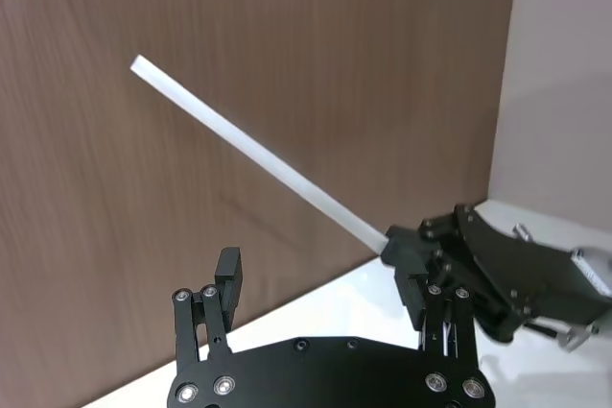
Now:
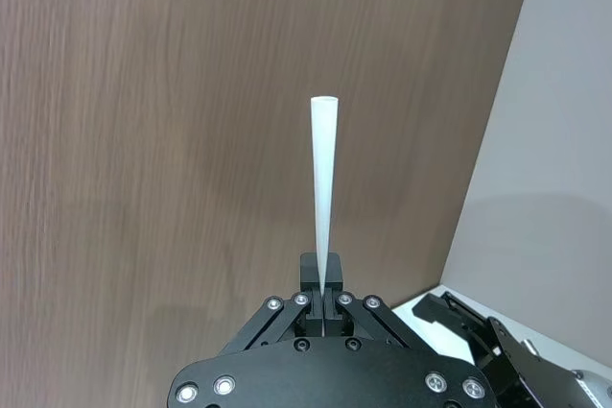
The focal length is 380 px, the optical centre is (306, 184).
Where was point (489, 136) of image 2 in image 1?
[515, 23]
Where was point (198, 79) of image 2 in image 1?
[114, 21]
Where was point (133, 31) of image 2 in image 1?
out of view
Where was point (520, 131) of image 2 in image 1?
[551, 6]
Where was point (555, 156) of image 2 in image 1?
[599, 25]
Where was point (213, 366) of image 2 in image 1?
on the gripper
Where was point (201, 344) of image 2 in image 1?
[205, 278]
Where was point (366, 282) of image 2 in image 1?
[386, 205]
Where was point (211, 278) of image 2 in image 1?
[195, 216]
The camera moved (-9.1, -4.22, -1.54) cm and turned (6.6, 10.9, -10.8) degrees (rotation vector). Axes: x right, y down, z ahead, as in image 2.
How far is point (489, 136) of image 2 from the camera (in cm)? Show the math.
In image 1: (515, 23)
Lens distortion: small
With the camera's turn undone = (515, 23) rotated by (-6.6, -10.9, 10.8) degrees = (443, 113)
Shift in x = 443 − 489 = -46 px
Pixels from centre = 443 − 306 = 137 px
Depth = (focal length × move right − pixels from centre × move ahead) ÷ shift = (380 × (-9.1) − 137 × (-1.54)) ÷ (-46) = (-3458 − (-210.98)) ÷ (-46) = -3247.02 ÷ (-46) = 70.6 cm
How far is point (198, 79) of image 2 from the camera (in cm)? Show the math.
In image 1: (114, 21)
Lens distortion: small
With the camera's turn undone = (114, 21) rotated by (-6.6, -10.9, 10.8) degrees = (60, 14)
Shift in x = 60 − 198 = -138 px
Pixels from centre = 60 − 306 = -246 px
Depth = (focal length × move right − pixels from centre × move ahead) ÷ shift = (380 × (-9.1) − (-246) × (-1.54)) ÷ (-138) = (-3458 − 378.84) ÷ (-138) = -3836.84 ÷ (-138) = 27.8 cm
